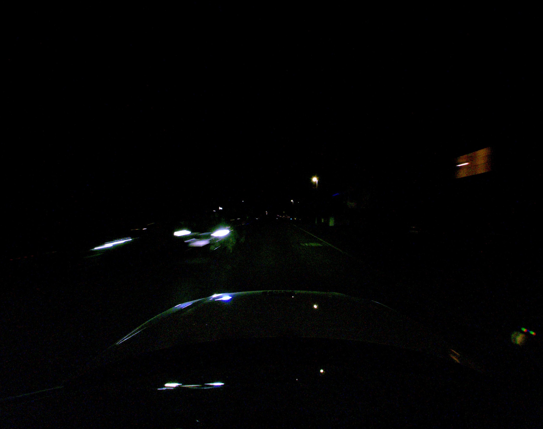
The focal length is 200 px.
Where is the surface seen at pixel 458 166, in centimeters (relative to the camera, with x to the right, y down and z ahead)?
(1131, -286, 1251)

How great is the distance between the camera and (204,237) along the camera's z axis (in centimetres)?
756

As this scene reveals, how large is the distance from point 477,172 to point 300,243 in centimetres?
925

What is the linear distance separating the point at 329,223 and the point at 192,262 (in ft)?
71.6

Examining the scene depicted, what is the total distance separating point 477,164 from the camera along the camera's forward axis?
389 inches

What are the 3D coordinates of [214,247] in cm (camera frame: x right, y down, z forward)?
(-229, 127, 767)

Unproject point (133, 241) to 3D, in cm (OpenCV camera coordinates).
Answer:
(-460, 89, 658)

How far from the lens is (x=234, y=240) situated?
330 inches

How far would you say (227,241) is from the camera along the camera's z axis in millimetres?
7716

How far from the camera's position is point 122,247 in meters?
6.10

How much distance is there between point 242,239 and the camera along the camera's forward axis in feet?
36.0

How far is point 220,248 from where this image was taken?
783 cm

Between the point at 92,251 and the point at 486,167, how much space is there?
15.5m

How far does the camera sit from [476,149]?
9882 millimetres

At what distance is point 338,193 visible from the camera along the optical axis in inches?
1133
